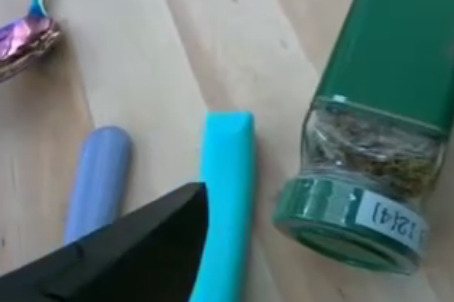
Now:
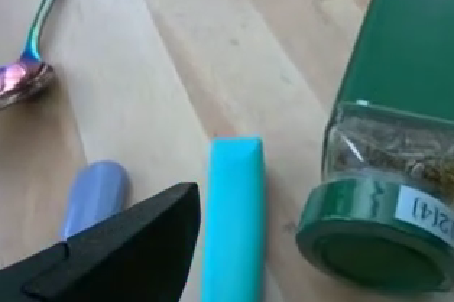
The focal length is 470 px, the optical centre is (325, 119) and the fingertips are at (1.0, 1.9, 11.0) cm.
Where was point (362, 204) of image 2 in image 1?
[327, 207]
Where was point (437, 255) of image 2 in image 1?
[394, 255]
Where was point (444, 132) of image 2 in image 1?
[416, 131]
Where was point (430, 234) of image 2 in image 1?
[387, 238]
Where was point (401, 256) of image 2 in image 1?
[363, 250]
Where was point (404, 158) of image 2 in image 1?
[375, 154]
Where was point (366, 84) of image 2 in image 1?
[345, 79]
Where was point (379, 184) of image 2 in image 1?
[344, 189]
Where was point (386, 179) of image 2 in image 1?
[352, 182]
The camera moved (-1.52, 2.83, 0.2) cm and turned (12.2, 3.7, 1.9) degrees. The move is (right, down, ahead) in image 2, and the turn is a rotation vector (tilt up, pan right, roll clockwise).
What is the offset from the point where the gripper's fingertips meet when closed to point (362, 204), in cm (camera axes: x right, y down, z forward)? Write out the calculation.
Match in image 1: (327, 207)
Lens distortion: small
With the camera's turn undone = (327, 207) rotated by (-12.2, -3.7, -1.9) degrees = (300, 317)
Shift in y = 317 - 204 = 113 px
Pixels from centre = 317 - 119 = 198 px
Depth = (focal length * move down - pixels from centre * move ahead) / shift = (470 * 2.83 - 198 * 0.2) / 113 = (1330.1 - 39.6) / 113 = 1290.5 / 113 = 11.4 cm
Right of the camera = (x - centre x) * depth / focal length = (362 - 325) * 11.4 / 470 = 0.9 cm
Down from the camera = (y - centre y) * depth / focal length = (204 - 119) * 11.4 / 470 = 2.1 cm
From the fingertips = (right, down, depth) - fingertips = (0.9, 2.1, 11.4) - (1.0, 1.9, 11.0) = (-0.1, 0.2, 0.4) cm
Would closing now pinch that exact spot? yes
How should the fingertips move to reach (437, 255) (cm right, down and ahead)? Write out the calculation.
Match in image 1: (394, 255)
Lens distortion: small
With the camera's turn undone = (394, 255) rotated by (-12.2, -3.7, -1.9) degrees = (375, 369)
Shift in y = 369 - 255 = 114 px
Pixels from centre = 369 - 119 = 250 px
Depth = (focal length * move down - pixels from centre * move ahead) / shift = (470 * 2.83 - 250 * 0.2) / 114 = (1330.1 - 50) / 114 = 1280.1 / 114 = 11.2 cm
Right of the camera = (x - centre x) * depth / focal length = (437 - 325) * 11.2 / 470 = 2.7 cm
Down from the camera = (y - centre y) * depth / focal length = (255 - 119) * 11.2 / 470 = 3.2 cm
From the fingertips = (right, down, depth) - fingertips = (2.7, 3.2, 11.2) - (1.0, 1.9, 11.0) = (1.7, 1.3, 0.2) cm
Would closing now pinch that exact spot? maybe
